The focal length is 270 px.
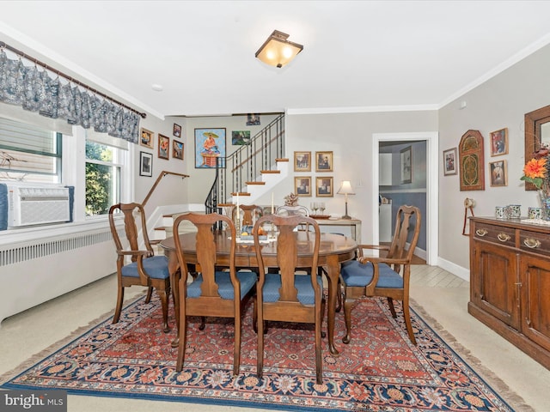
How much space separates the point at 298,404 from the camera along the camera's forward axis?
1.49 meters

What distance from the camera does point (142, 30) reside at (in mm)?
2430

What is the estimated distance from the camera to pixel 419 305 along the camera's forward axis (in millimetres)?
2852

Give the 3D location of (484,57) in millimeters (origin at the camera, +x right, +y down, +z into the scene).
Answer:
(2224, -1584, 2914)

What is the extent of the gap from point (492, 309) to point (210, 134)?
6.02 metres

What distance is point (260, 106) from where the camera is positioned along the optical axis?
181 inches

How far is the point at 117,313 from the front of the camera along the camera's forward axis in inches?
95.2

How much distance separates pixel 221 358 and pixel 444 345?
168cm

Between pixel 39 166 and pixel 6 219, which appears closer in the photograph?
pixel 6 219

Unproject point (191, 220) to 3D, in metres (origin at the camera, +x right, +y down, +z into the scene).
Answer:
(-0.50, 0.09, 1.65)

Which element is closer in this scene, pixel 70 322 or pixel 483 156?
pixel 70 322

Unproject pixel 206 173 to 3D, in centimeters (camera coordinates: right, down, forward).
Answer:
(-164, -78, 660)

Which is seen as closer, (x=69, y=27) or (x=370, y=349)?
(x=370, y=349)

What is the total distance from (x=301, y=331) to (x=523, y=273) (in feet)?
5.67

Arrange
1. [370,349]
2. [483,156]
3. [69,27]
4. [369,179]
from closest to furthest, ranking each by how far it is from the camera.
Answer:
[370,349]
[69,27]
[483,156]
[369,179]

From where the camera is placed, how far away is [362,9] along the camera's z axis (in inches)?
83.8

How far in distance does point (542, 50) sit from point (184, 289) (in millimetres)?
3794

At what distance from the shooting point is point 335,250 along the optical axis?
1.92 m

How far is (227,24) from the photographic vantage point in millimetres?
2340

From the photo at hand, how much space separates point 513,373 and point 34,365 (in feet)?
10.3

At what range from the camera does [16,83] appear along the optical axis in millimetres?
2402

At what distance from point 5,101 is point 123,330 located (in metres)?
2.19

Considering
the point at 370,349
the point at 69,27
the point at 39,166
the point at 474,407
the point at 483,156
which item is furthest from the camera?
the point at 483,156
